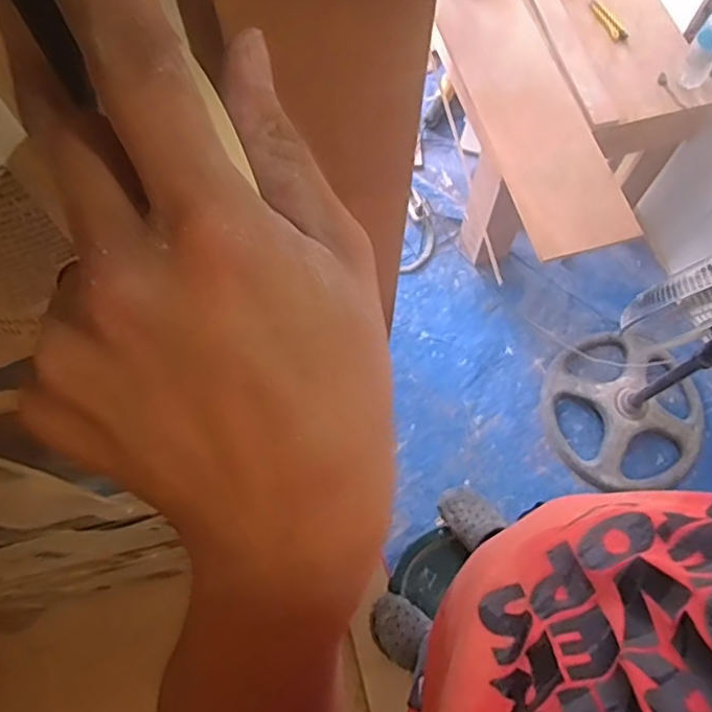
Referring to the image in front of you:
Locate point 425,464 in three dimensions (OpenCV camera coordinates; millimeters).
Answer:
(197, 304, 1827)

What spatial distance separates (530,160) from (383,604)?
3.426 ft

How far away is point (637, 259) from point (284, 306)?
2.24 metres

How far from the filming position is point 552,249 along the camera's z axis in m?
1.40

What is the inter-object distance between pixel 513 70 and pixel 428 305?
745 mm

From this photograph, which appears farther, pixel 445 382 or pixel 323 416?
pixel 445 382

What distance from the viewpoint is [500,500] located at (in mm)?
1804

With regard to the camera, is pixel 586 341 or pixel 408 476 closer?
pixel 408 476

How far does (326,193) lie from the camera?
180 millimetres

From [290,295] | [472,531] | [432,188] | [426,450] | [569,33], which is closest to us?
[290,295]

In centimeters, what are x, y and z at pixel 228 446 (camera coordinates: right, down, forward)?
(-3.0, 2.2, 15.9)

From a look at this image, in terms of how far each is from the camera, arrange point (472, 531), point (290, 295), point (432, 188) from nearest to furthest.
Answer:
1. point (290, 295)
2. point (472, 531)
3. point (432, 188)

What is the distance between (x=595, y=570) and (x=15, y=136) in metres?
0.35

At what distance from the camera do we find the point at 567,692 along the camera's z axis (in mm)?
298

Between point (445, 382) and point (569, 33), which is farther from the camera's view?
point (445, 382)

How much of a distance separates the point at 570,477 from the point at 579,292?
596mm

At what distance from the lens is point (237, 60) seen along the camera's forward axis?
0.560ft

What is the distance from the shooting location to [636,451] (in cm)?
182.4

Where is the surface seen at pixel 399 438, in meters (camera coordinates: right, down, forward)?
(0.125, 0.229, 1.819)

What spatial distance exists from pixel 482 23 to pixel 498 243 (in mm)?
745

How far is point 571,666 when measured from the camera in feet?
1.04

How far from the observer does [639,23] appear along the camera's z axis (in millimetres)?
1588

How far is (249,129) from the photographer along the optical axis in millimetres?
172
